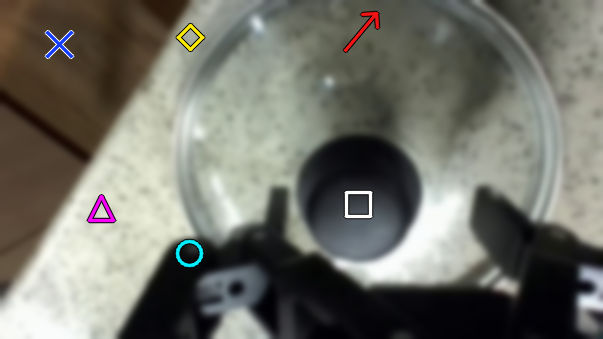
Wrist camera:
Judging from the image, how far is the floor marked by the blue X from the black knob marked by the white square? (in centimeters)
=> 124.3 centimetres
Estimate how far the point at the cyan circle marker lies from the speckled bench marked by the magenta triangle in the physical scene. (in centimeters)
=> 15.2 centimetres
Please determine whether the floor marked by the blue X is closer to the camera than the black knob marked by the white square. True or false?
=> false
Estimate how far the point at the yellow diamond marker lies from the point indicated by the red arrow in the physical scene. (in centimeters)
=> 9.3 centimetres
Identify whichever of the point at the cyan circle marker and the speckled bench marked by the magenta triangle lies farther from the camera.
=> the speckled bench marked by the magenta triangle
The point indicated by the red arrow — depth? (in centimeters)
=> 17.4 centimetres
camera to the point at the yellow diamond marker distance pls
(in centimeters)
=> 19.1 centimetres
